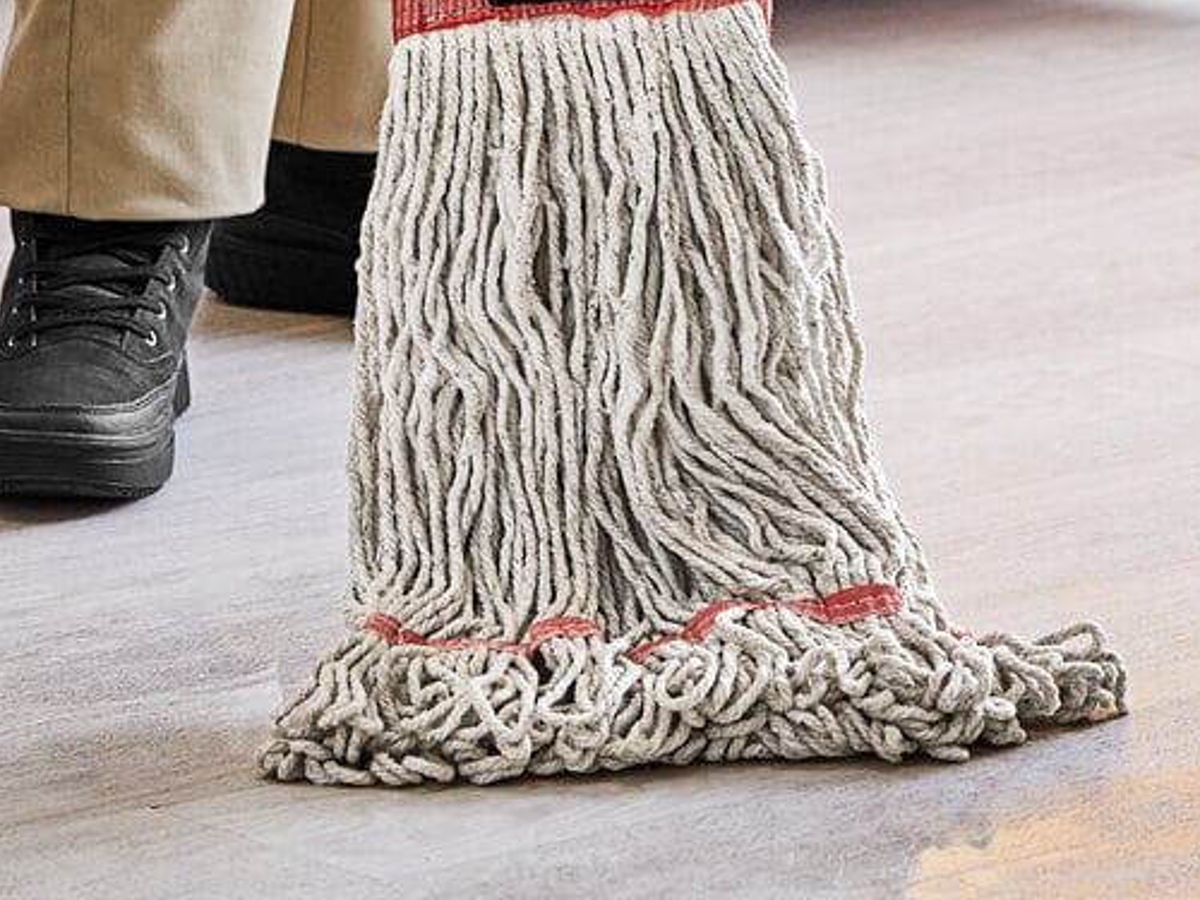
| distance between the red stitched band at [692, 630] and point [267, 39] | 1.8 feet |
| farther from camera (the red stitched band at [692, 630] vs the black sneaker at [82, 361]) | the black sneaker |
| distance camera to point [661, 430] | 5.0 feet |
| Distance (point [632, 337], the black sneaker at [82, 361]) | 1.4 feet |
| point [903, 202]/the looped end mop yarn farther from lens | point [903, 202] |
